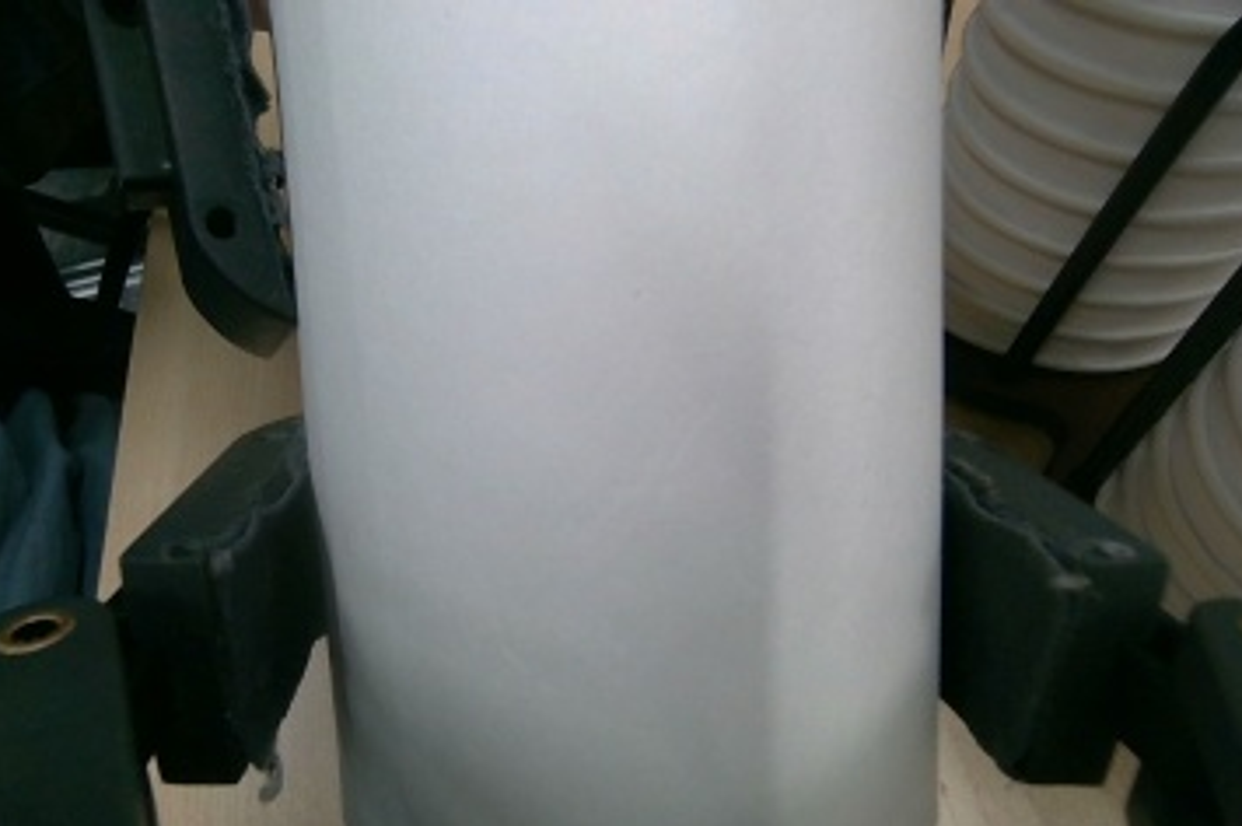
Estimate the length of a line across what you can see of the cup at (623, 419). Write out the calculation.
True size ≈ 6.2 cm
Endpoints: (306, 419), (942, 419)
Size in the image = 942 − 306 = 636 px
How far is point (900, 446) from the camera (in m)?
0.067
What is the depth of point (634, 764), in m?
0.063
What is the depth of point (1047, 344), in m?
0.207
